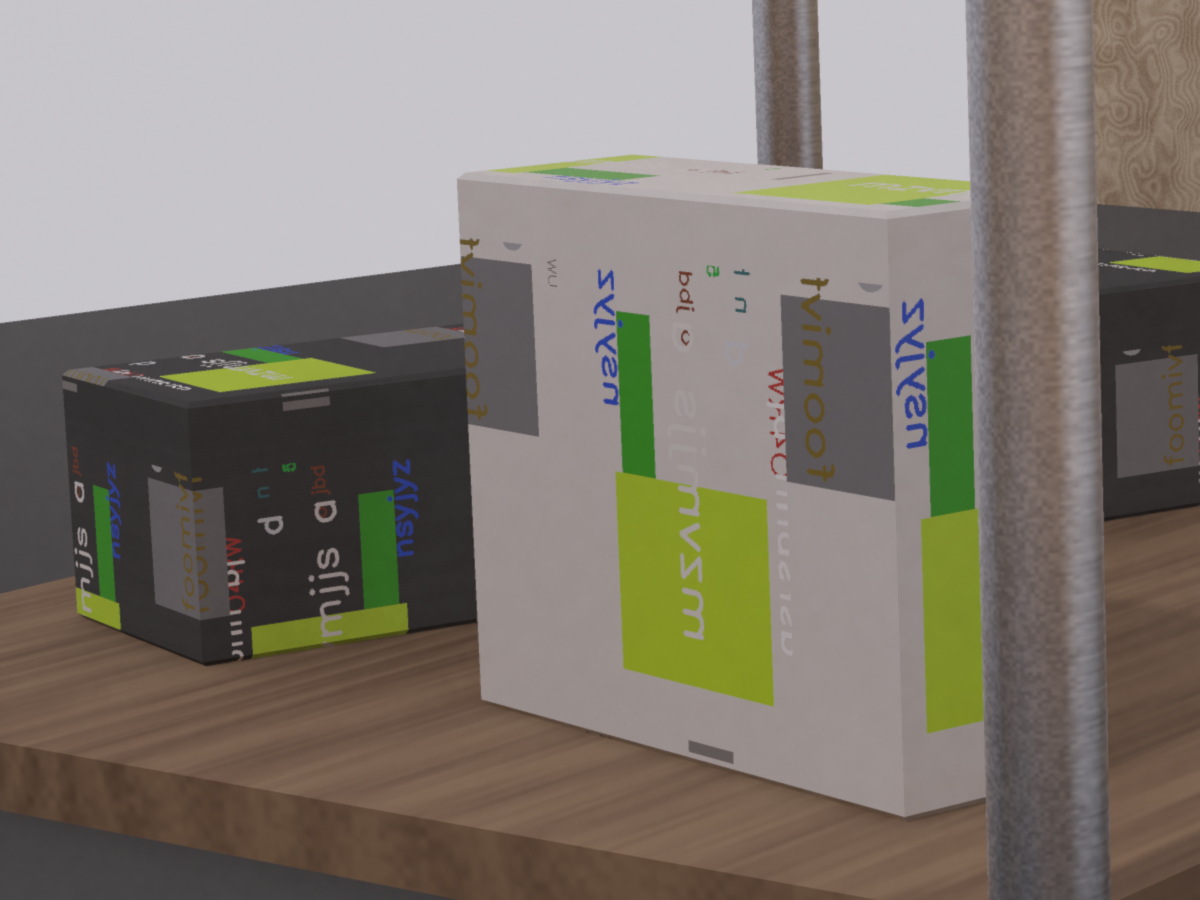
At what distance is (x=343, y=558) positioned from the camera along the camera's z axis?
554mm

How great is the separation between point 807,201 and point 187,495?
0.418 ft

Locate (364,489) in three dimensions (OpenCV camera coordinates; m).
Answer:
(-0.034, 0.006, 0.554)

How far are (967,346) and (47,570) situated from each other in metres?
0.264

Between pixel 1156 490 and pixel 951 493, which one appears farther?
pixel 1156 490

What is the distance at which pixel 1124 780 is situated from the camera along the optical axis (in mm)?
463

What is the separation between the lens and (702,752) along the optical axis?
0.477 m

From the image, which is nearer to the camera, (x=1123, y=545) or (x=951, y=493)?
(x=951, y=493)

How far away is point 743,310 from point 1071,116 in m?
0.082

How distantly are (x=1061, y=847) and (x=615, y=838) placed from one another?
0.068m

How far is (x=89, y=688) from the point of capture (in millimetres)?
535

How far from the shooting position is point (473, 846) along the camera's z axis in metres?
0.455

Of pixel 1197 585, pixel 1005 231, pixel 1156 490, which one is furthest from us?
pixel 1156 490

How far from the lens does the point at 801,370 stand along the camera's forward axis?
0.452 meters

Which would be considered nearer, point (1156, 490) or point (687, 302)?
point (687, 302)

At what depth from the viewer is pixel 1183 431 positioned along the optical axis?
0.629 meters

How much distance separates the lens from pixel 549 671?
0.501 metres

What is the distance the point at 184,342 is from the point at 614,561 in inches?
18.80

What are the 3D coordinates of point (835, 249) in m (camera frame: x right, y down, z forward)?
(0.027, -0.023, 0.444)

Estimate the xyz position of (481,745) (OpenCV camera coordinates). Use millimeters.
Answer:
(-15, 37, 493)

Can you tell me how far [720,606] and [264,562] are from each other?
9.9 centimetres

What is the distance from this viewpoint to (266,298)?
103.1 centimetres

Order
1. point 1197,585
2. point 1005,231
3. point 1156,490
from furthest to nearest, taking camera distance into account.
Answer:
point 1156,490 → point 1197,585 → point 1005,231
